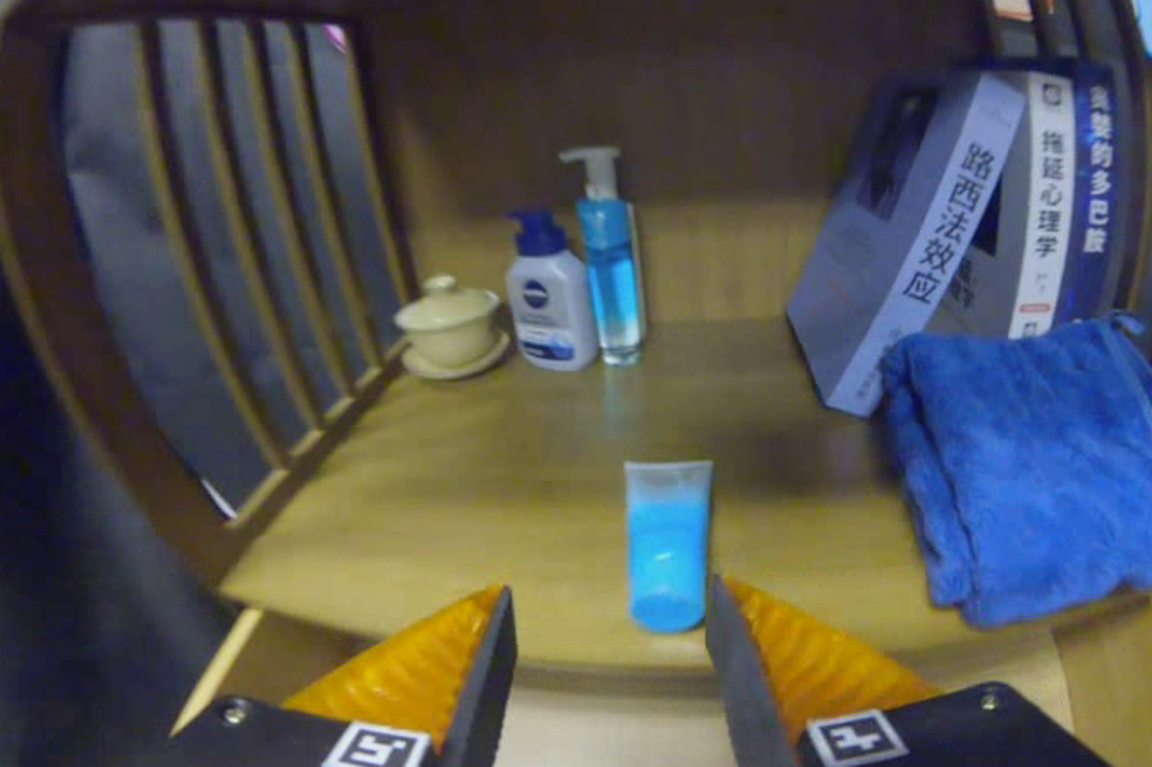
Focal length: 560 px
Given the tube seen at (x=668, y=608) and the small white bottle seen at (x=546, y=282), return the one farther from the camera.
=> the small white bottle
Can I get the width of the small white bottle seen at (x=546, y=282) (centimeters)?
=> roughly 6.4 centimeters
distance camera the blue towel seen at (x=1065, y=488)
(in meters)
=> roughly 0.174 meters
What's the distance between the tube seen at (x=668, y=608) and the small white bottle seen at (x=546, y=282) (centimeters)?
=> roughly 28.0 centimeters
